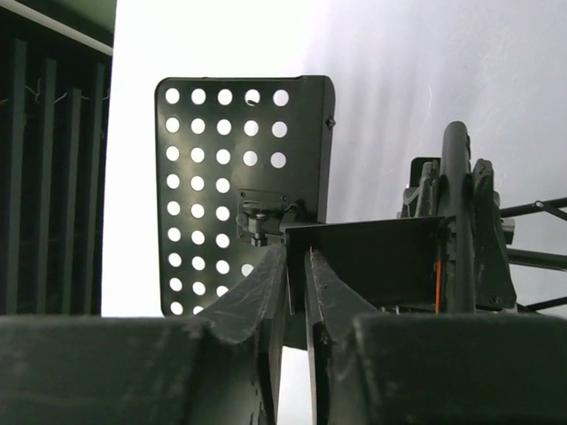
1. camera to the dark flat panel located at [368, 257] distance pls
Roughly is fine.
roughly 16 cm
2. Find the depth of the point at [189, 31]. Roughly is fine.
roughly 73 cm
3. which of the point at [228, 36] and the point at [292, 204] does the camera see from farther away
the point at [228, 36]
